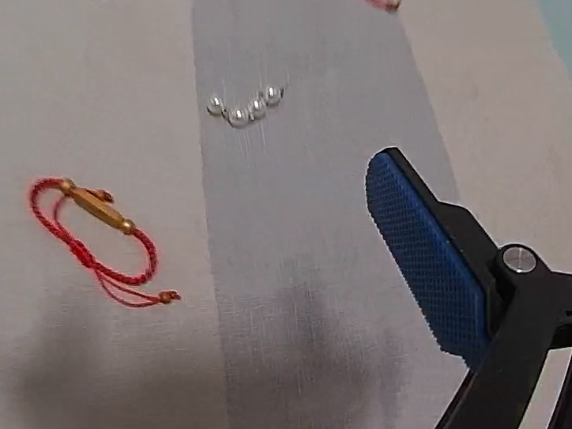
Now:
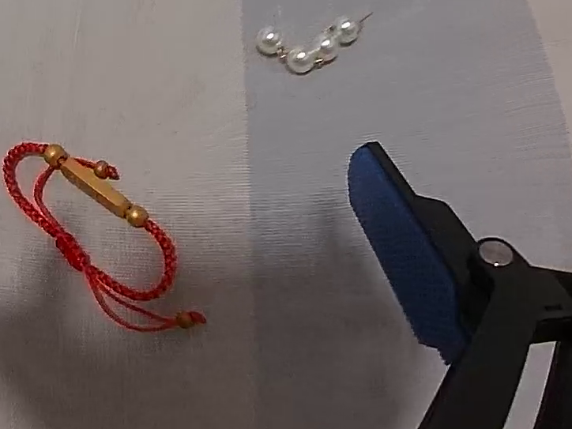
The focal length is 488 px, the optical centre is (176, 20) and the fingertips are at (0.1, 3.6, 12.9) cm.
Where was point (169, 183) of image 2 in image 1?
[149, 203]
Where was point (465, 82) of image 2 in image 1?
[365, 129]
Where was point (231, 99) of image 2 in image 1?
[191, 145]
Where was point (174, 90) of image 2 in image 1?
[150, 140]
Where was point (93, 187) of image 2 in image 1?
[96, 206]
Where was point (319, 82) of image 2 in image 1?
[253, 133]
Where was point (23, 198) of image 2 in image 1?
[43, 218]
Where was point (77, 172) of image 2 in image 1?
[84, 197]
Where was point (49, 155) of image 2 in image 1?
[63, 186]
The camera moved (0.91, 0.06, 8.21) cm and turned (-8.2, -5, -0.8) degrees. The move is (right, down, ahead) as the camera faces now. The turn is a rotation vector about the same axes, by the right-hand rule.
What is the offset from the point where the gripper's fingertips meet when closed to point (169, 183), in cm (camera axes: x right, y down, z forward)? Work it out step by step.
Same point in image 1: (149, 203)
Lens distortion: too large to triangulate
Estimated depth ~ 17.4 cm
Right of the camera ~ -0.2 cm
Down from the camera ~ 6.0 cm
Offset = (right, down, depth) - fingertips = (-0.2, 6.0, 17.4) - (0.1, 3.6, 12.9) = (-0.3, 2.4, 4.5) cm
Would the fingertips close on that exact spot? no
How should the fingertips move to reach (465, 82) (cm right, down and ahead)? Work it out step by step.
Same point in image 1: (365, 129)
Lens distortion: too large to triangulate
Estimated depth ~ 18.1 cm
Right of the camera ~ 12.4 cm
Down from the camera ~ 2.6 cm
Offset = (right, down, depth) - fingertips = (12.4, 2.6, 18.1) - (0.1, 3.6, 12.9) = (12.3, -1.0, 5.2) cm
Would the fingertips close on that exact spot? no
